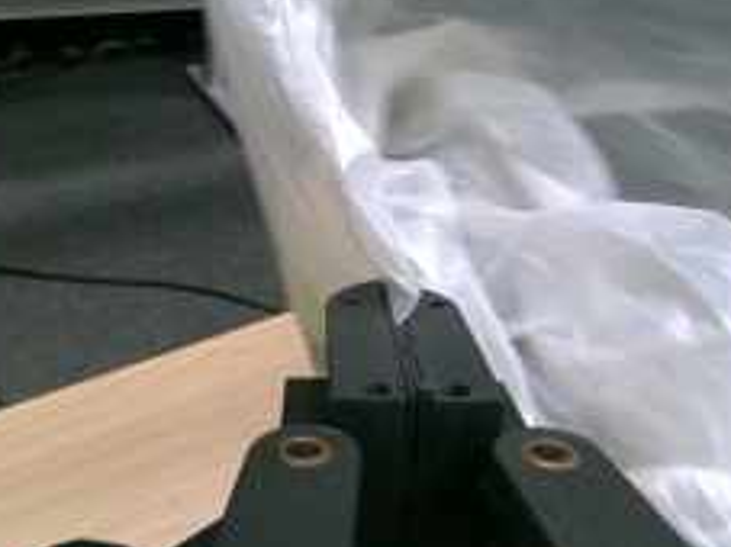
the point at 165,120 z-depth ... 1.94 meters
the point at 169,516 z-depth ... 0.35 meters
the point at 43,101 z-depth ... 1.90 meters
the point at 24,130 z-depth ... 1.77 meters
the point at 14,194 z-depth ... 1.56 meters
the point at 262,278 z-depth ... 1.51 meters
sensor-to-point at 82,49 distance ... 2.12 meters
